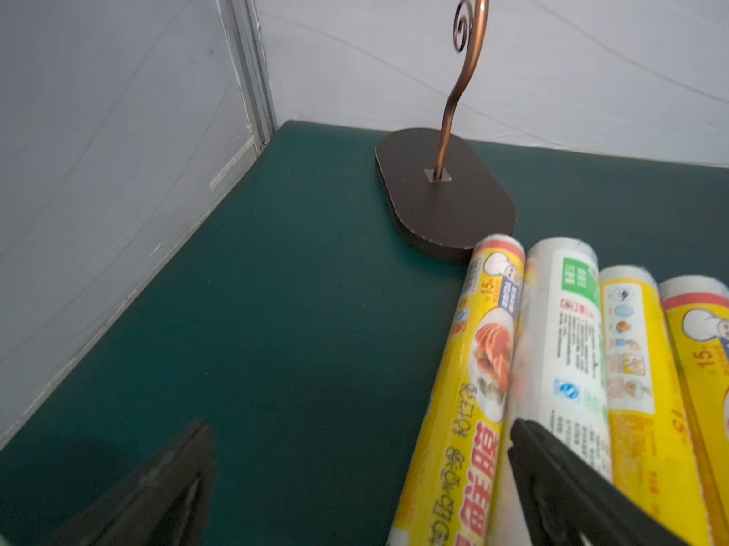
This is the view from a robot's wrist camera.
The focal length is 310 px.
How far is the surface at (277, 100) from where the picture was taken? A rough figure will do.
46 centimeters
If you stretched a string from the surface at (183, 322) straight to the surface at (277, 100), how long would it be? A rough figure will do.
36 centimeters
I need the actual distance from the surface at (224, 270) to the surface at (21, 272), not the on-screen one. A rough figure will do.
14 centimeters
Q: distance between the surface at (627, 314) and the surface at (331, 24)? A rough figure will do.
42 centimeters
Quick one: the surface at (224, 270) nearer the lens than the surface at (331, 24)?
Yep
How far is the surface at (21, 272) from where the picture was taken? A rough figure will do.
24 centimeters
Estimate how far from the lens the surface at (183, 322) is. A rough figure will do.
24 centimeters
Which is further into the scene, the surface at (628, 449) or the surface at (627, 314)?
The surface at (627, 314)
